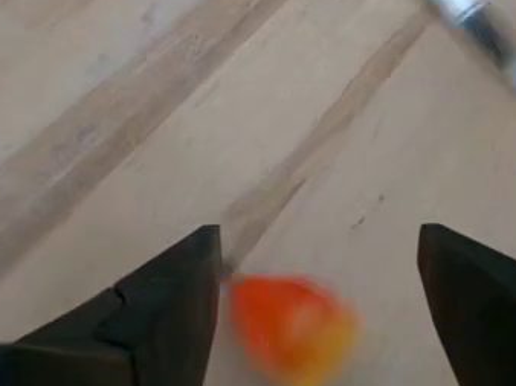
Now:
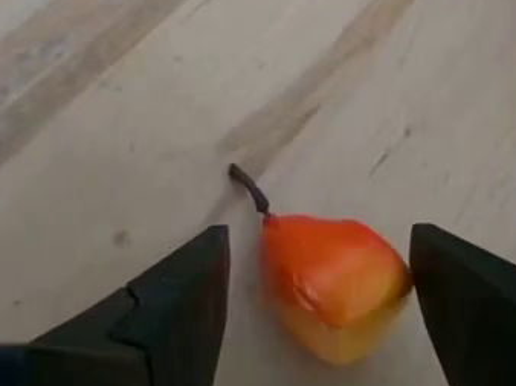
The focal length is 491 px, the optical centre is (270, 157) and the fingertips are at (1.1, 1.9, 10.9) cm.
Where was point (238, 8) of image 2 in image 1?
[239, 95]
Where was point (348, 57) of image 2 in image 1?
[330, 134]
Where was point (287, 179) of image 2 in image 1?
[280, 242]
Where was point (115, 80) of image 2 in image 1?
[139, 160]
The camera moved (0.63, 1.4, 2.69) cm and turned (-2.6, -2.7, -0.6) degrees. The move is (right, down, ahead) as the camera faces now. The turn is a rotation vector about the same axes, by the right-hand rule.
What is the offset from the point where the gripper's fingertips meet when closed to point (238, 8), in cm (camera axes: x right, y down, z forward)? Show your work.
Match in image 1: (239, 95)
Lens distortion: small
Without the rotation = (239, 95) rotated by (2.6, 2.7, 0.6) degrees = (263, 72)
Parallax in y = 72 - 8 = 64 px
Pixels from centre = 72 - 157 = -85 px
Depth = (focal length × move down - pixels from centre × move ahead) / parallax = (491 × 1.4 - (-85) × 2.69) / 64 = (687.4 - (-228.65)) / 64 = 916.05 / 64 = 14.3 cm
Right of the camera = (x - centre x) × depth / focal length = (238 - 270) × 14.3 / 491 = -0.9 cm
Down from the camera = (y - centre y) × depth / focal length = (8 - 157) × 14.3 / 491 = -4.3 cm
Offset = (right, down, depth) - fingertips = (-0.9, -4.3, 14.3) - (1.1, 1.9, 10.9) = (-2.0, -6.2, 3.4) cm
Would the fingertips close on that exact spot? no
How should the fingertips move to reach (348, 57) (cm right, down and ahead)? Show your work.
Match in image 1: (330, 134)
Lens distortion: small
Without the rotation = (330, 134) rotated by (2.6, 2.7, 0.6) degrees = (354, 112)
Parallax in y = 112 - 57 = 55 px
Pixels from centre = 112 - 157 = -45 px
Depth = (focal length × move down - pixels from centre × move ahead) / parallax = (491 × 1.4 - (-45) × 2.69) / 55 = (687.4 - (-121.05)) / 55 = 808.45 / 55 = 14.7 cm
Right of the camera = (x - centre x) × depth / focal length = (348 - 270) × 14.7 / 491 = 2.3 cm
Down from the camera = (y - centre y) × depth / focal length = (57 - 157) × 14.7 / 491 = -3.0 cm
Offset = (right, down, depth) - fingertips = (2.3, -3.0, 14.7) - (1.1, 1.9, 10.9) = (1.2, -4.9, 3.8) cm
Would the fingertips close on that exact spot? no
